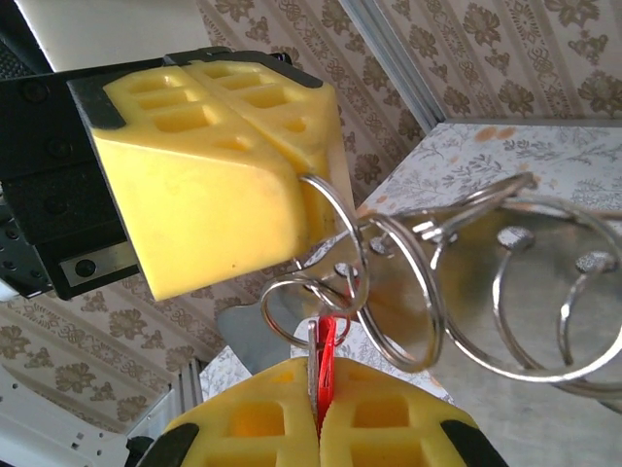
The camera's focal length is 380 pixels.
Operator: Tell me the distance between the camera and the point at (x=223, y=142). (in millimetres) No need to be exact. Say it as you would aloud.
Robot: Sixty-four millimetres
Operator: The point at (x=151, y=76) — depth in millimetres? No need to be exact. Say it as you would aloud.
Robot: Ninety millimetres
Operator: please estimate depth for the point at (x=66, y=388)
(in millimetres) No need to be exact. Say it as you would aloud.
Robot: Seven hundred twenty-one millimetres
